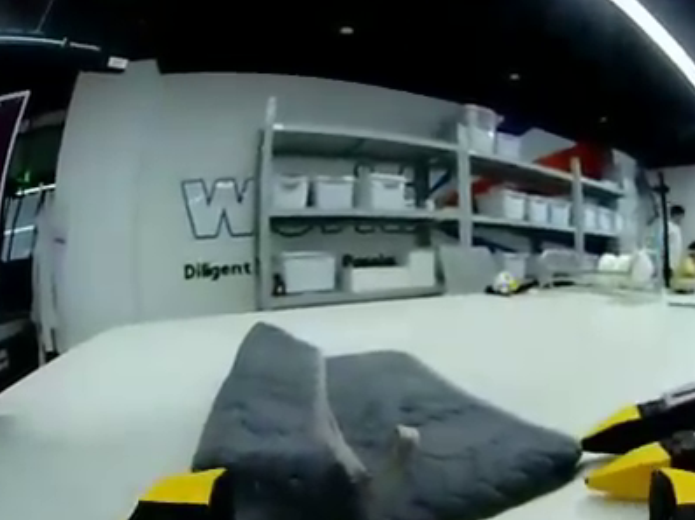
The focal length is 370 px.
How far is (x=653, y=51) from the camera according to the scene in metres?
2.138

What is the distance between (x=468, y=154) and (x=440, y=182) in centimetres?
66.2

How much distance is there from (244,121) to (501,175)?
2479 millimetres

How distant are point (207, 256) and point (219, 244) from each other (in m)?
0.133

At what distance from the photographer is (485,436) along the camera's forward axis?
8.59 inches

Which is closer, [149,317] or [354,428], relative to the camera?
[354,428]

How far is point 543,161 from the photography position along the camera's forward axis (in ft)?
12.956

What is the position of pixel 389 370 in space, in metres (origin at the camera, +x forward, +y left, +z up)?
(0.412, -0.046, -0.126)

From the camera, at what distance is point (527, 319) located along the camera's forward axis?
2.484ft

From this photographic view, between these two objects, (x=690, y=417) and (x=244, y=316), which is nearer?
(x=690, y=417)

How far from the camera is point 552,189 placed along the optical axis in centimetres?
369.6

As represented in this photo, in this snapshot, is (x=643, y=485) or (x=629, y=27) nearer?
(x=643, y=485)

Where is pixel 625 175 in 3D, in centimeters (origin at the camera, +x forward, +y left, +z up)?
(388.5, -361.5, 130.4)

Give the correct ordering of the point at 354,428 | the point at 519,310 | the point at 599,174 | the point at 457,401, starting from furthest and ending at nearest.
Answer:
the point at 599,174
the point at 519,310
the point at 457,401
the point at 354,428

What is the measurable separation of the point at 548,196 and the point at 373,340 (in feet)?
13.004

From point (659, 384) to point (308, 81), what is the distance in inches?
133.14

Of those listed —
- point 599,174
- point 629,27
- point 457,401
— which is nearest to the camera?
point 457,401

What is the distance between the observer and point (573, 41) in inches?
94.02

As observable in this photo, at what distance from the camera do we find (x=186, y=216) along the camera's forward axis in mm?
2705

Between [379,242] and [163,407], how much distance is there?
2.957m

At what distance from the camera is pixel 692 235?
385.0 cm

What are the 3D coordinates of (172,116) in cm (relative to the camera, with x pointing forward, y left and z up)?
(266.4, 149.7, 119.6)

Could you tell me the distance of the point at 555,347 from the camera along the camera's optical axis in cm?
49.0
